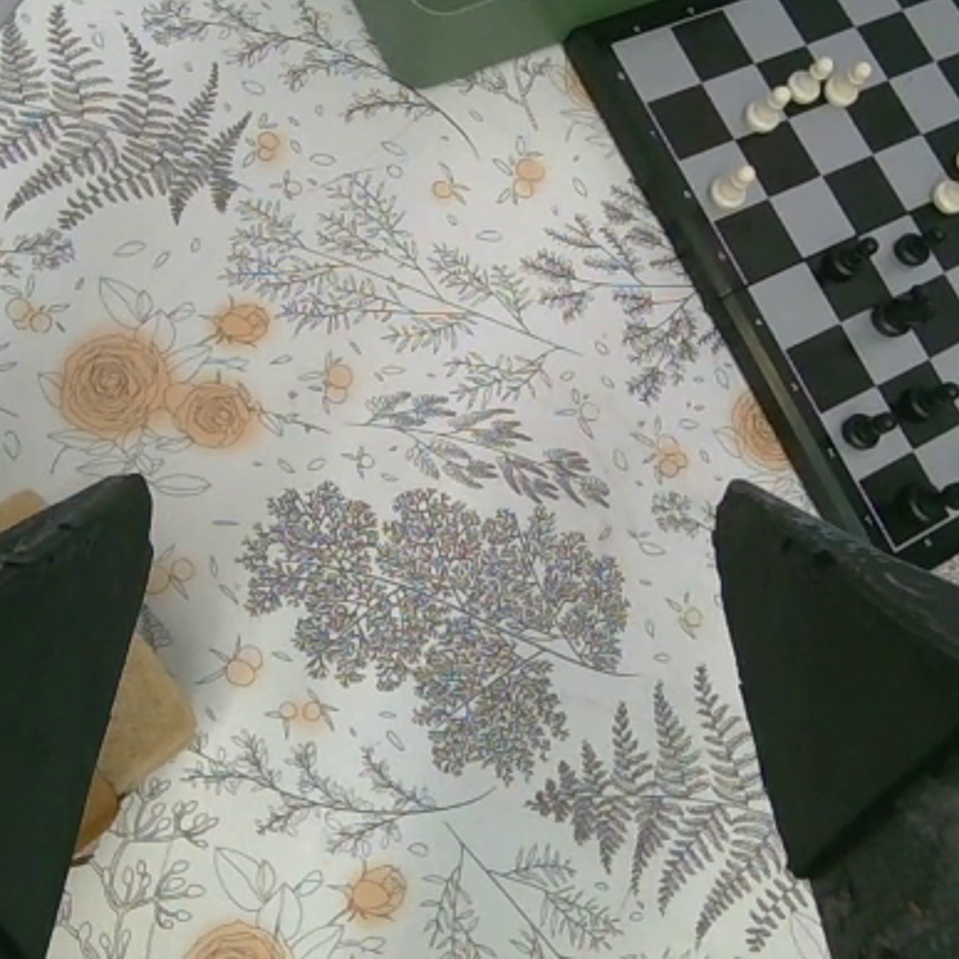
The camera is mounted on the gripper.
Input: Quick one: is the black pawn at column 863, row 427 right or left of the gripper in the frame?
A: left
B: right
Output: B
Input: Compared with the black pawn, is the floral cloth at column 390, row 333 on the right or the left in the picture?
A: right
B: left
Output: B
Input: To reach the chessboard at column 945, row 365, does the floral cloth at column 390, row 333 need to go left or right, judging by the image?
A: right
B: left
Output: A
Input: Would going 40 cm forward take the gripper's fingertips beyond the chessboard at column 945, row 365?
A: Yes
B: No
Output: A
